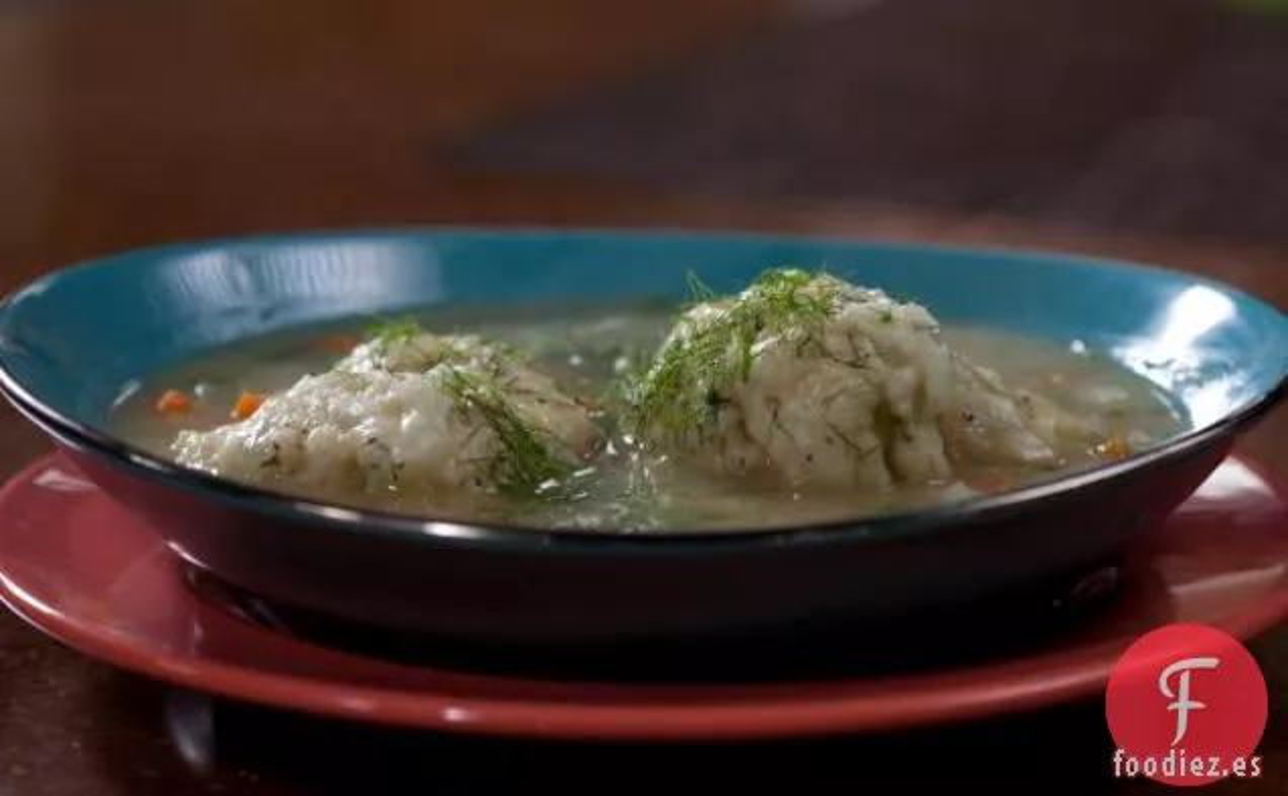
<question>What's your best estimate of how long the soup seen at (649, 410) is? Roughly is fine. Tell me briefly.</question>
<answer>Approximately 17 cm.</answer>
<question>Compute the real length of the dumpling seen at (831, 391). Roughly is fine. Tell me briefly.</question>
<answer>Best guess, 7 cm.</answer>
